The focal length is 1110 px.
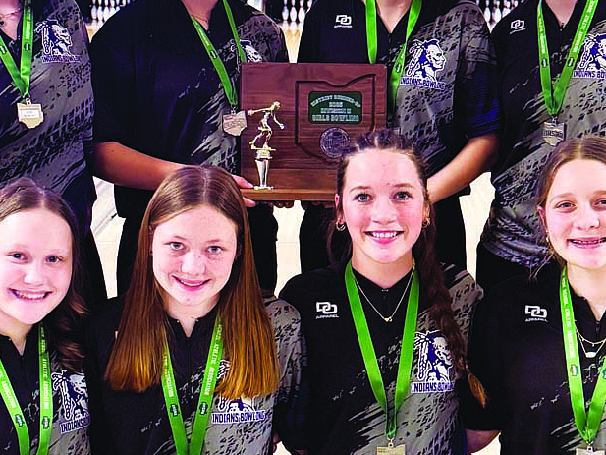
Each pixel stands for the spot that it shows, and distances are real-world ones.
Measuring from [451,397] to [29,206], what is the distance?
2.02 ft

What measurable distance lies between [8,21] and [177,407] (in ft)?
2.05

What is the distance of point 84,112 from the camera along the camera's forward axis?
5.45 ft

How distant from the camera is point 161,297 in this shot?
146cm

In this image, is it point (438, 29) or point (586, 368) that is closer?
point (586, 368)

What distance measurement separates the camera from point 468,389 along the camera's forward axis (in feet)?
4.97

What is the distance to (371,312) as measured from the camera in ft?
4.97

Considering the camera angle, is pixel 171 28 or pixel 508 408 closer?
pixel 508 408

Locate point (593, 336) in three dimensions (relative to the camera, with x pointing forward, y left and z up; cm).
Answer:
(142, -37, -14)

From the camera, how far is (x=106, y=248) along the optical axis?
3.49 m

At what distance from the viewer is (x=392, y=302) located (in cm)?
152

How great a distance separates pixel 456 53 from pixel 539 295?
45 centimetres

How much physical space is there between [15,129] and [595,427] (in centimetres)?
89

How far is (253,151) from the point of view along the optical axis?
1.78 metres

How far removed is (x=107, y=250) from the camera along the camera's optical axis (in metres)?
3.47

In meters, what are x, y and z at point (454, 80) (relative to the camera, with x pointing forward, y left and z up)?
(1.73, -0.24, 0.23)

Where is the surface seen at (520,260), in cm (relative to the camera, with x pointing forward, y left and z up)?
(168, -33, -5)

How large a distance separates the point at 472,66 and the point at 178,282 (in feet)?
2.01

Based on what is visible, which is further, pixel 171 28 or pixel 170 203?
pixel 171 28

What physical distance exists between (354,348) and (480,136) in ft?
1.43

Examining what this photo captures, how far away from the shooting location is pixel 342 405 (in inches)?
59.0
